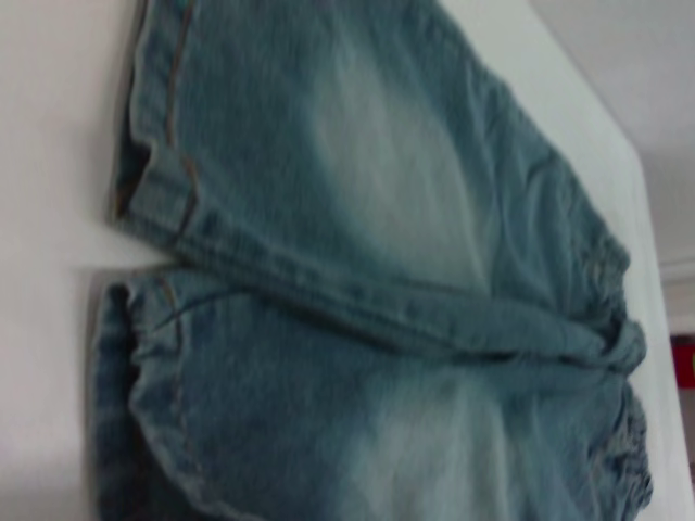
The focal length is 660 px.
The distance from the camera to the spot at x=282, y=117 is 0.252 m.
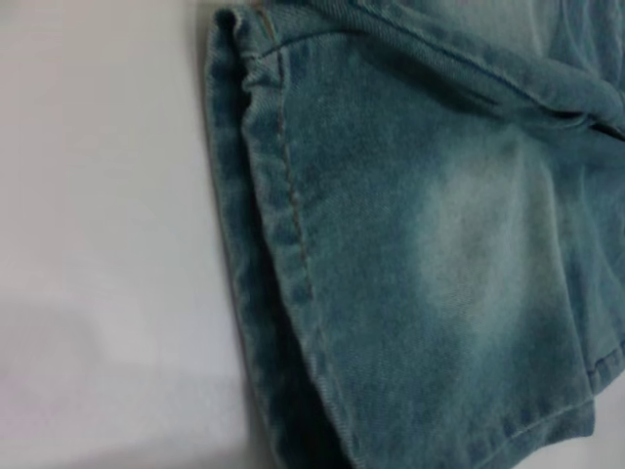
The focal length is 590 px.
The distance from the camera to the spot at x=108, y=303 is 0.139 m.
